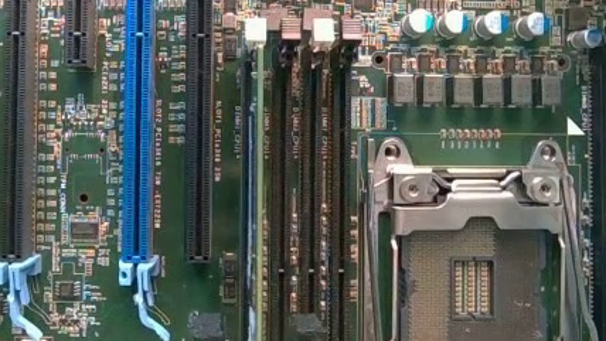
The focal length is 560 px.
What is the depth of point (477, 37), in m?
0.198
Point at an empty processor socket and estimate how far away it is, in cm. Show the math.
Position in the image: (480, 265)
Edges: (405, 291), (540, 291)
Span in pixels = 540 − 405 = 135 px
Real span ≈ 4.8 cm
Depth = focal length × real span / span in pixels = 560 × 4.8 / 135 = 19.9 cm
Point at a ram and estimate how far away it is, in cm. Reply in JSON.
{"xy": [251, 194], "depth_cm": 18.7}
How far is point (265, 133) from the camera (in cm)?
19.5
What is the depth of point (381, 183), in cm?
19.4
